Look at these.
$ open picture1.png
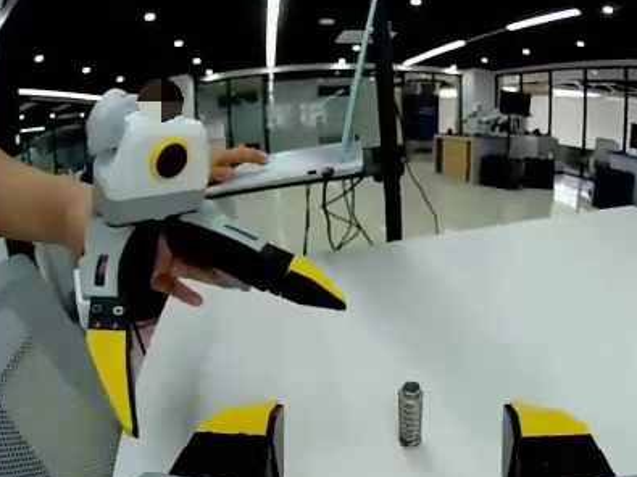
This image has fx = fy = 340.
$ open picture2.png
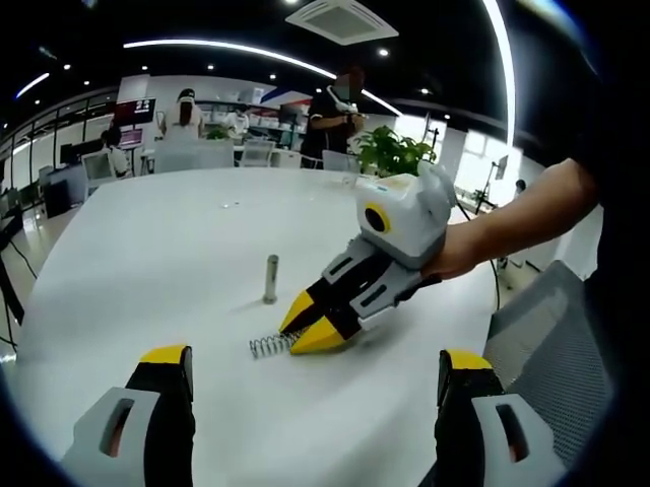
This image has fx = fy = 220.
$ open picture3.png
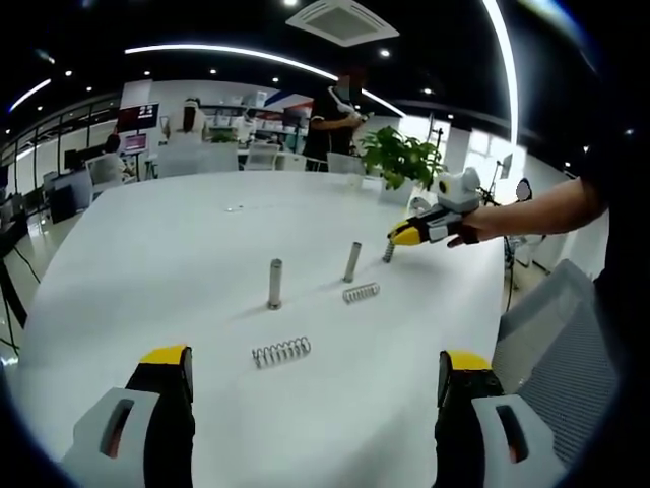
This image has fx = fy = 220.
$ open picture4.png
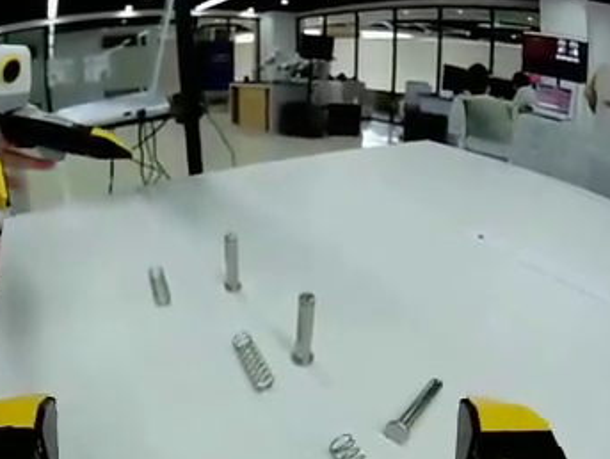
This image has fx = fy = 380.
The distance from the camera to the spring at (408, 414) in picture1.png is 194 millimeters.
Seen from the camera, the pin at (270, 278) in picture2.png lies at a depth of 221 millimeters.
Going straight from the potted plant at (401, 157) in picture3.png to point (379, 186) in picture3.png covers 504 millimeters.
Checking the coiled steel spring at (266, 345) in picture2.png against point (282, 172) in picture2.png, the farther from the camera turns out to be point (282, 172) in picture2.png.
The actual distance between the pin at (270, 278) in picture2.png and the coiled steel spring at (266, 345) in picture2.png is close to 71 millimeters.
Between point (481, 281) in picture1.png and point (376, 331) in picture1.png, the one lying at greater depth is point (481, 281) in picture1.png.
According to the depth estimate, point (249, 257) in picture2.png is 311 millimeters from the camera.
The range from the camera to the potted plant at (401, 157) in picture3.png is 773 millimeters.
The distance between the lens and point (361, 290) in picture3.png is 277 millimeters.
